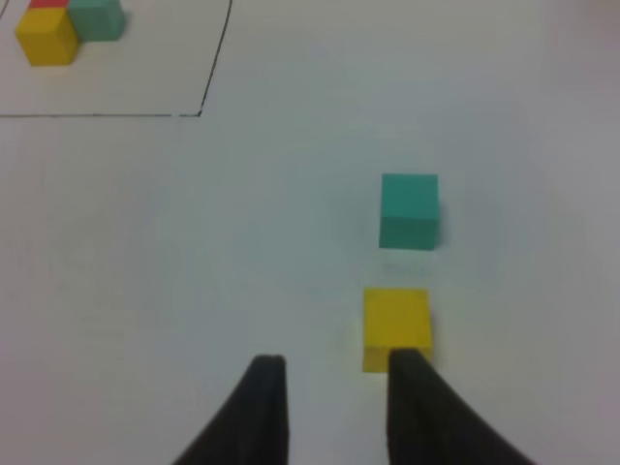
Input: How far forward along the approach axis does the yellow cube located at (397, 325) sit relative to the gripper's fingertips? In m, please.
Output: About 0.21 m.
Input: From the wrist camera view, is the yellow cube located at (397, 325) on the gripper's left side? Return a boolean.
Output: false
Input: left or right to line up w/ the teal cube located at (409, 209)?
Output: It's right for the teal cube located at (409, 209).
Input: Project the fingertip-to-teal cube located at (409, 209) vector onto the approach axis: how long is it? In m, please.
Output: The teal cube located at (409, 209): 0.28 m.
